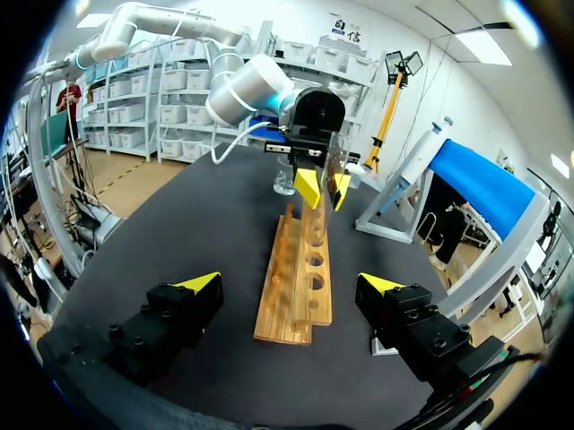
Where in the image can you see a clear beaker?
(284, 182)

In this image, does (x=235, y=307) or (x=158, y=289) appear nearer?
(x=158, y=289)

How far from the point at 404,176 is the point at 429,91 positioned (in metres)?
2.710

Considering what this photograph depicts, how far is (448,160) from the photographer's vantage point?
212 millimetres

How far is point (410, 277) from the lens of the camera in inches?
12.36

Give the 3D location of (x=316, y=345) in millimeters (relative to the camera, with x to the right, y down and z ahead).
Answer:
(31, 169, 189)

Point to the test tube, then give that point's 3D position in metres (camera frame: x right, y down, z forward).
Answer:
[334,161], at (0.039, -0.043, 0.165)

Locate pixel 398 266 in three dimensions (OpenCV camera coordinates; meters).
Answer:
(0.225, 0.119, 0.337)

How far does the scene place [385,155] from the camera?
2.283 meters

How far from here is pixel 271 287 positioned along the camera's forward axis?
0.221 metres

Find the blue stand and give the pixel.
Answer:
(480,179)

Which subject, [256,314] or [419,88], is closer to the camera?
[256,314]

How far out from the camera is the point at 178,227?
301 millimetres

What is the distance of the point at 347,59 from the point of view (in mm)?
1357

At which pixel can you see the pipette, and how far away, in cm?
[421,148], 25.0 cm

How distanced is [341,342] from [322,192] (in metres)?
0.194

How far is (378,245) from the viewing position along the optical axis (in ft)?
1.262

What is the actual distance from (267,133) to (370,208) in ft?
5.249

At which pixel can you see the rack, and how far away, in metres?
(296, 287), 0.168 metres

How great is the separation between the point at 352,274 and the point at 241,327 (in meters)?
0.201

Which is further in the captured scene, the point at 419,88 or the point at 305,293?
the point at 419,88

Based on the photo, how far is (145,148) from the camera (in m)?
2.057
